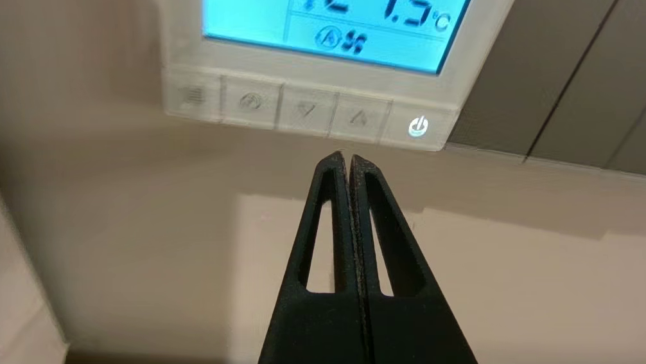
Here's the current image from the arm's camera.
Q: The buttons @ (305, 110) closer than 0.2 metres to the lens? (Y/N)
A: Y
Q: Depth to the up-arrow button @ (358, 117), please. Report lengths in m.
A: about 0.124 metres
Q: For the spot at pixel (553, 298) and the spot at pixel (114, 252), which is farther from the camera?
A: the spot at pixel (553, 298)
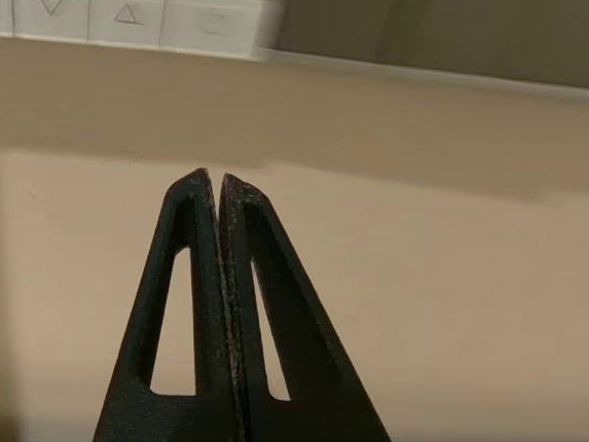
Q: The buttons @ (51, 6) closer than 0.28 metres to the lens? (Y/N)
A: Y
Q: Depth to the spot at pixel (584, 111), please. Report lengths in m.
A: about 0.195 metres
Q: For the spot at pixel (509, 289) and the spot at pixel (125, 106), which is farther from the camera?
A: the spot at pixel (509, 289)
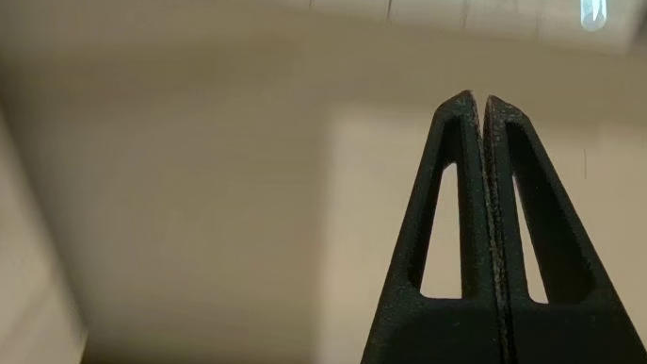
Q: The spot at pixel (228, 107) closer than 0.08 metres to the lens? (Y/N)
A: N
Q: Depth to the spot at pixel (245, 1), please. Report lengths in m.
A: about 0.150 metres
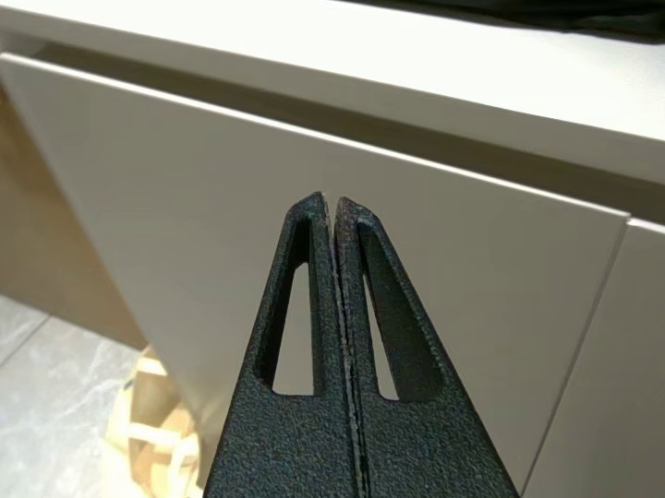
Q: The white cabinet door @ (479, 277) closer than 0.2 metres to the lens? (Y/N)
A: N
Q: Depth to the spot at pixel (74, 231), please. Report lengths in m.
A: about 0.883 metres
